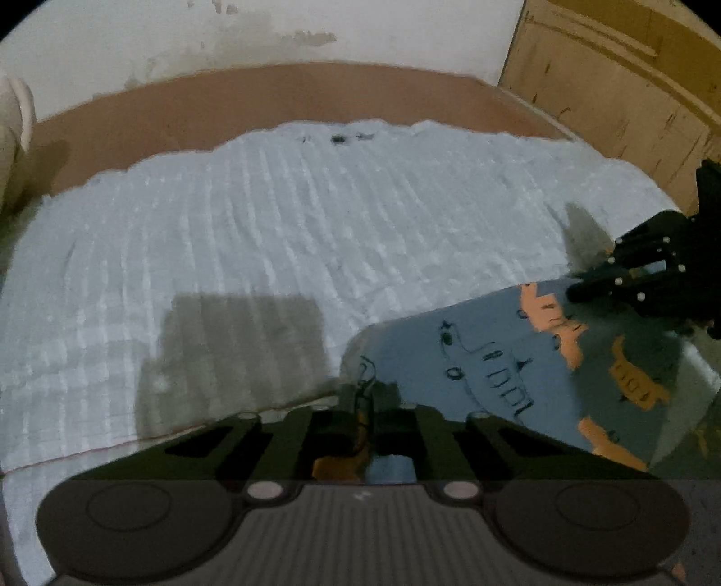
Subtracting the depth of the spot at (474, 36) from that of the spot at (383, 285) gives -72 cm.
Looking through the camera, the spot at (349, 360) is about 18 cm away.
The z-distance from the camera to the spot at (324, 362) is 18 cm.
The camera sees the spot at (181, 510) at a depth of 5 cm.
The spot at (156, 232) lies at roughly 22 cm from the camera.
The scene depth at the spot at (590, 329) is 21 cm.
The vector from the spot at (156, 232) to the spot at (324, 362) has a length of 17 cm.
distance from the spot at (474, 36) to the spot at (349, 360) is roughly 141 cm
